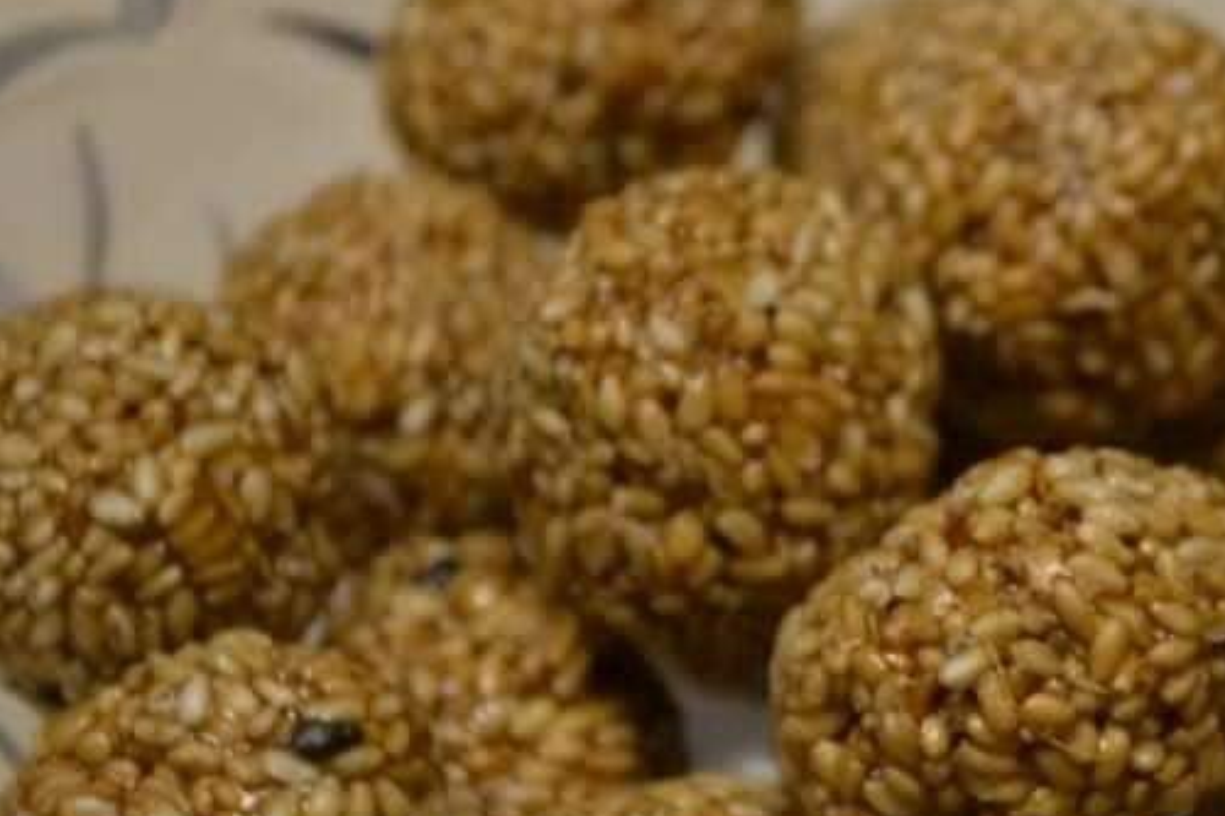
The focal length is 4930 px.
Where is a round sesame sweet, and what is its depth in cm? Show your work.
Pixel: (719, 410)
Edges: (652, 640), (787, 180)
Apparent span = sqrt((787 - 652)^2 + (640 - 180)^2) = 479 px
Real span: about 3.2 cm
Depth = focal length * real span / apparent span = 4930 * 3.2 / 479 = 32.9 cm
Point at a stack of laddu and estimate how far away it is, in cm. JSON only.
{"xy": [932, 577], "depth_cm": 31.5}
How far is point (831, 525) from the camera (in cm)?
33.1
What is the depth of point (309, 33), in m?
0.41
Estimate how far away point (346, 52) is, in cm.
40.8
